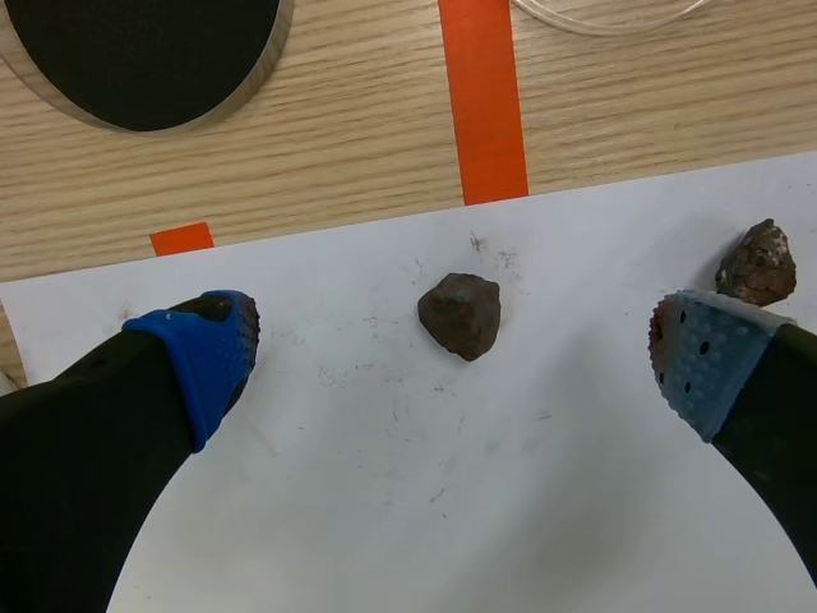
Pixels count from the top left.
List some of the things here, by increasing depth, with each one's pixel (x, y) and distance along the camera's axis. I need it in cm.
1. brown rock: [761, 270], 13.7 cm
2. black round disc: [135, 65], 14.4 cm
3. orange tape strip: [478, 45], 14.5 cm
4. clear petri dish: [64, 87], 14.8 cm
5. orange tape strip: [197, 236], 16.1 cm
6. white paper sheet: [361, 466], 17.8 cm

